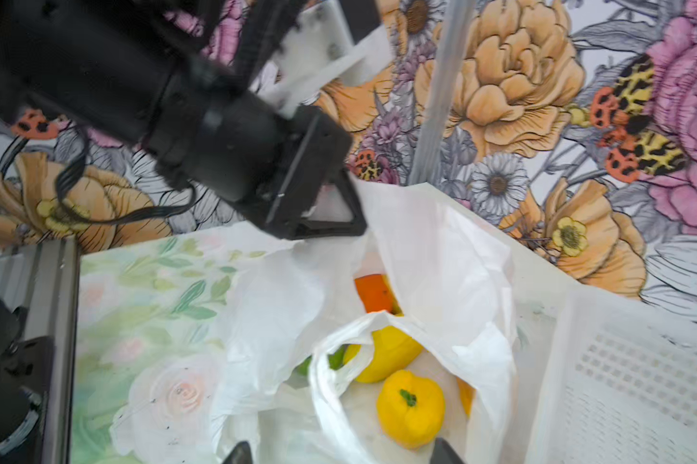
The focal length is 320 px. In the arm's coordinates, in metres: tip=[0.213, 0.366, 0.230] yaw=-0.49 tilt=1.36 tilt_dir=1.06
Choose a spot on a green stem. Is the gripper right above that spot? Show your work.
Green stem: pixel (405, 394)
Going straight down, the gripper lands: below the picture
Offset right in the picture ~ 0.076 m
Offset up in the picture ~ 0.125 m
Picture right, in the arm's axes = (cos(yaw), sin(yaw)) = (cos(-0.49), sin(-0.49)) = (0.882, -0.471)
Picture up, in the arm's axes = (-sin(yaw), cos(yaw)) = (0.471, 0.882)
Move = offset right * picture right + offset up * picture up = 0.076 * (0.882, -0.471) + 0.125 * (0.471, 0.882) = (0.126, 0.074) m
New position = tip + move = (0.213, 0.366) + (0.126, 0.074) = (0.339, 0.440) m
Length of the move = sqrt(0.126**2 + 0.074**2) = 0.146 m
Lined up (within 0.02 m)? 0.146 >= 0.02, so no
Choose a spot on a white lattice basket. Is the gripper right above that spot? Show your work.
White lattice basket: pixel (639, 392)
Going straight down, the gripper lands: below the picture
Offset right in the picture ~ 0.348 m
Offset up in the picture ~ 0.155 m
Picture right, in the arm's axes = (cos(yaw), sin(yaw)) = (cos(-0.49), sin(-0.49)) = (0.882, -0.471)
Picture up, in the arm's axes = (-sin(yaw), cos(yaw)) = (0.471, 0.882)
Move = offset right * picture right + offset up * picture up = 0.348 * (0.882, -0.471) + 0.155 * (0.471, 0.882) = (0.380, -0.027) m
New position = tip + move = (0.213, 0.366) + (0.380, -0.027) = (0.593, 0.339) m
Length of the move = sqrt(0.380**2 + (-0.027)**2) = 0.381 m
Lined up (within 0.02 m)? 0.381 >= 0.02, so no
